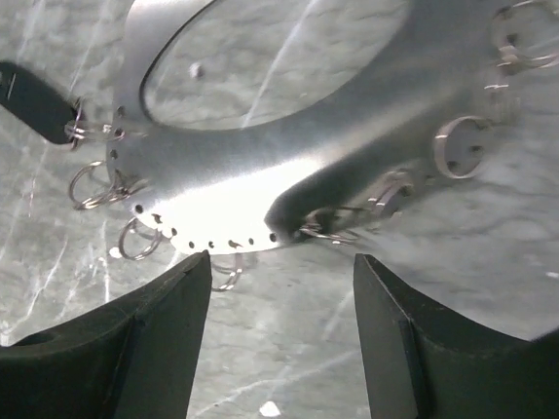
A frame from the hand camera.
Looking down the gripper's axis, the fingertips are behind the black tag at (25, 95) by 3.1 in.
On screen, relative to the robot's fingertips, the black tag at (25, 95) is higher.
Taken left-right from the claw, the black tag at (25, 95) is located 4.6 in to the left.
